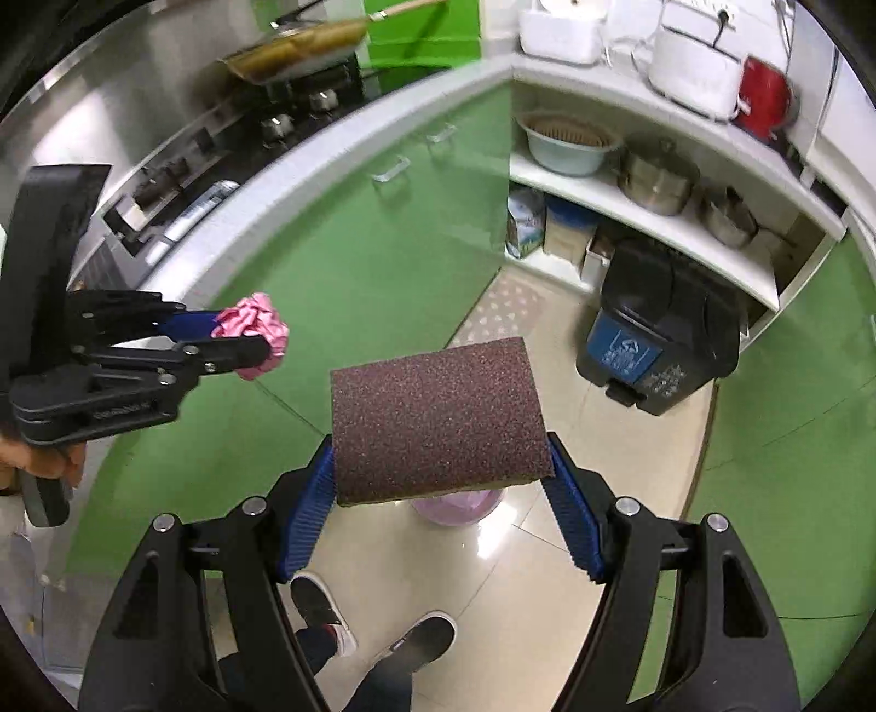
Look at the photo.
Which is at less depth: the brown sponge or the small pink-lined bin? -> the brown sponge
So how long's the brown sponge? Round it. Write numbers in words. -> seven centimetres
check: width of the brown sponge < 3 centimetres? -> no
